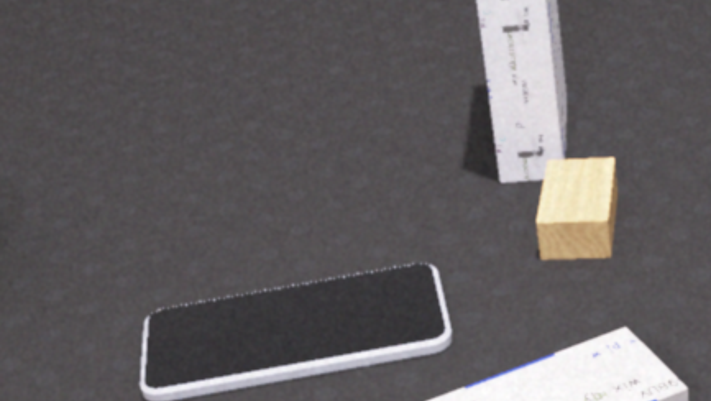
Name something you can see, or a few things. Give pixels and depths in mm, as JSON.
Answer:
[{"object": "block", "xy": [577, 209], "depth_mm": 882}]

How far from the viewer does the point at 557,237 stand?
879 mm

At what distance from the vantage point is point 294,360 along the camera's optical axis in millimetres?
830

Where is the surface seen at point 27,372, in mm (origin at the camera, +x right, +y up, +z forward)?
(-173, -90, 874)

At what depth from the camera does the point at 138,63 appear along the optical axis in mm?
1195

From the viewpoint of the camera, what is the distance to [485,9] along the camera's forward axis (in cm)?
90.9

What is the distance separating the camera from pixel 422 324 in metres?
0.839

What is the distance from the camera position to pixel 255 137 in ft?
3.497

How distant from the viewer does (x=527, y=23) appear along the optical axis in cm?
91.0

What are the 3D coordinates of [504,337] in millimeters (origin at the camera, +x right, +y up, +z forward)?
(76, -70, 832)

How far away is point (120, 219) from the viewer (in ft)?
3.280
